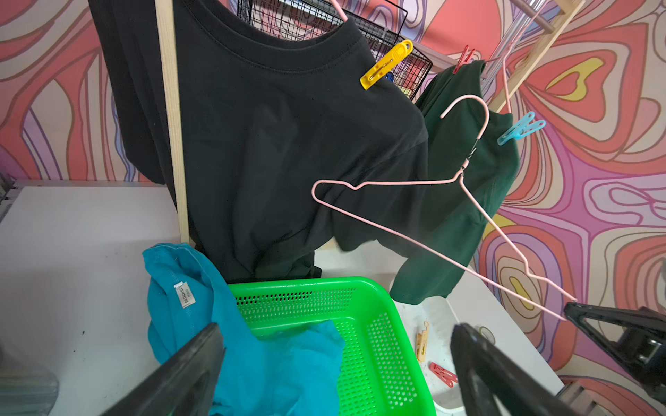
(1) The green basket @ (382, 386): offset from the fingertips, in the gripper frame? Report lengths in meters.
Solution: Shift 0.089 meters right, 0.382 meters down and 0.177 meters forward.
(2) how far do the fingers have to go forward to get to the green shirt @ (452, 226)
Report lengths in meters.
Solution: 0.265 meters or so.
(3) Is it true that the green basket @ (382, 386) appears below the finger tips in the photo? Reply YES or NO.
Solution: YES.
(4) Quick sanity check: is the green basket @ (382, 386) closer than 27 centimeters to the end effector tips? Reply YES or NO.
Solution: NO
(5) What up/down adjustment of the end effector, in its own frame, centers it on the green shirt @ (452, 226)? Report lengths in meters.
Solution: The up/down offset of the green shirt @ (452, 226) from the tool axis, in the gripper frame, is 0.115 meters down.
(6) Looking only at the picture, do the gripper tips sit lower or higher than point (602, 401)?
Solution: In the picture, the gripper tips appear higher than point (602, 401).
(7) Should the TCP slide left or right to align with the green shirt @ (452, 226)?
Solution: That's right.
